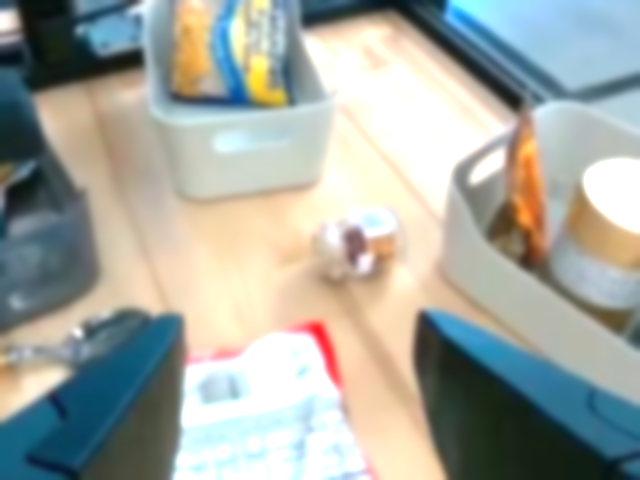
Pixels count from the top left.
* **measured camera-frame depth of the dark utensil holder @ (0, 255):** 357 mm
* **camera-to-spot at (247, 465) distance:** 310 mm
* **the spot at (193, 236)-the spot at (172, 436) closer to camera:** The spot at (172, 436)
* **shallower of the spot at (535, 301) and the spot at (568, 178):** The spot at (535, 301)
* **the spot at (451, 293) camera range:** 432 mm
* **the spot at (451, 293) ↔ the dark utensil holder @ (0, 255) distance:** 291 mm
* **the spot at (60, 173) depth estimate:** 404 mm
